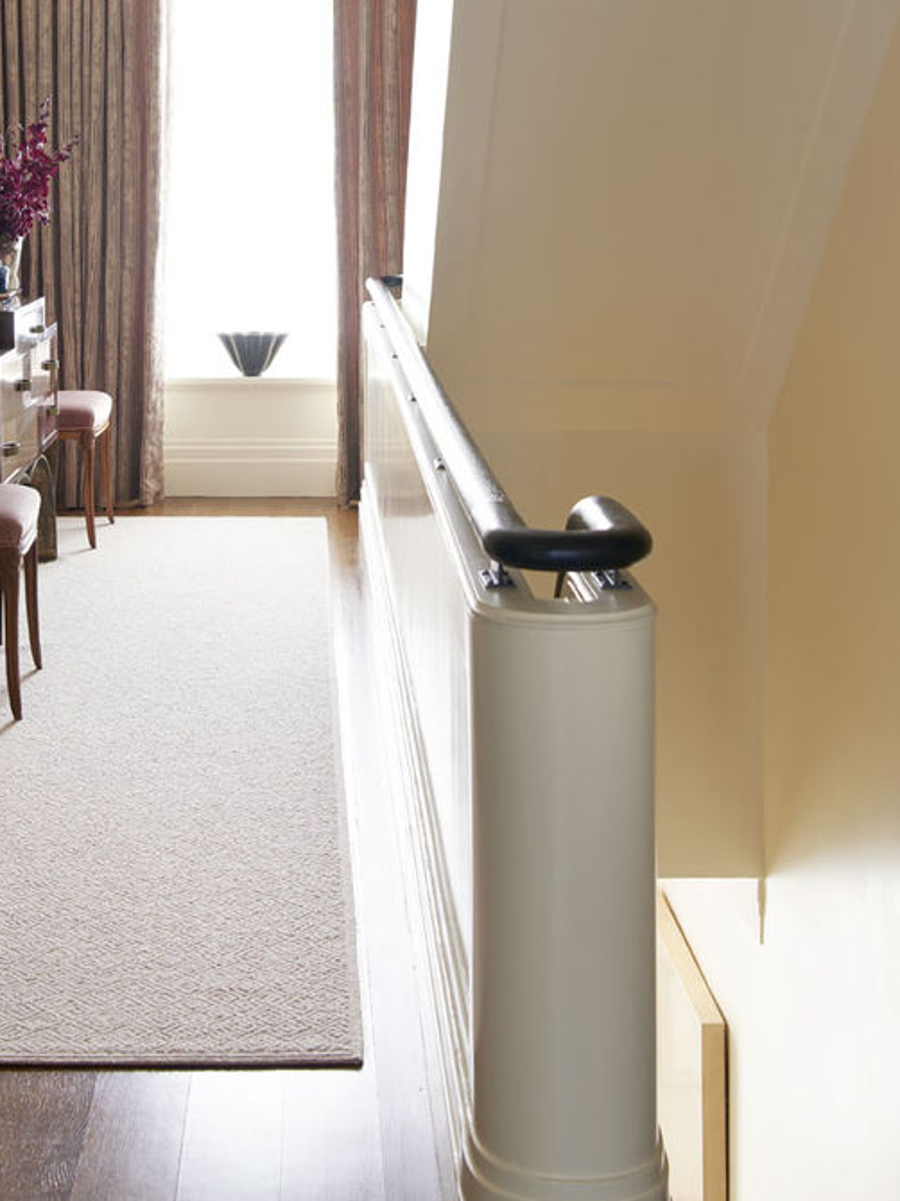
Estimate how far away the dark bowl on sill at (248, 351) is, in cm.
685.2
